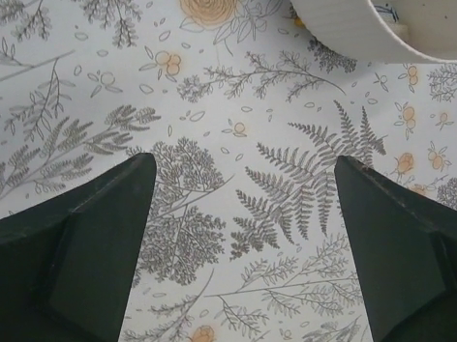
Q1. Which way, and how far, should the hand shift sideways to be centered on the floral table cover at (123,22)?
A1. Left by 77 millimetres

Q2. remaining TCP advance to the floral table cover?
A2. 114 millimetres

